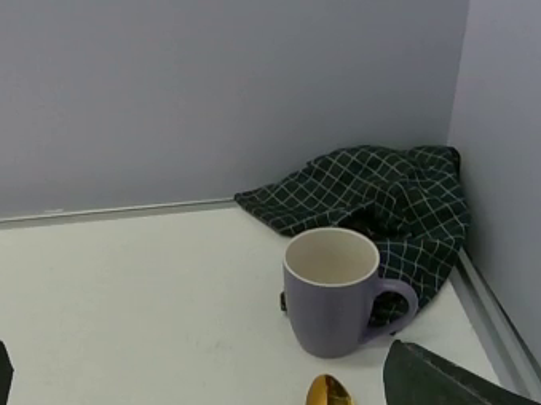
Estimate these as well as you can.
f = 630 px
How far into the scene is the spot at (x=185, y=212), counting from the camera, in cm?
80.0cm

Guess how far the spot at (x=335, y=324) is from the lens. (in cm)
55.1cm

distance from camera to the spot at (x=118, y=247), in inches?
29.0in

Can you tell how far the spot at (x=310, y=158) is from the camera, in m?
0.821m

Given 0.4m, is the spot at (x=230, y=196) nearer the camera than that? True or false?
false

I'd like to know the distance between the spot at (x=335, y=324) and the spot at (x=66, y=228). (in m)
0.391m

